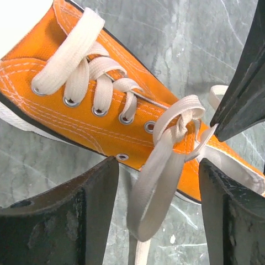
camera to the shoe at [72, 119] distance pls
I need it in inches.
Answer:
5.8 in
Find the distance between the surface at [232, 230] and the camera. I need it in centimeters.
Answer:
6.9 cm
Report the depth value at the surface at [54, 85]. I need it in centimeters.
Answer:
13.0 cm
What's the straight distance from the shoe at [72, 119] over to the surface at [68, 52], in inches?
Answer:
1.5 in
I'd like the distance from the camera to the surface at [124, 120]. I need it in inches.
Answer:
6.1 in
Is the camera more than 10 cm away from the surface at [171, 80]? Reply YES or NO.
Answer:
YES
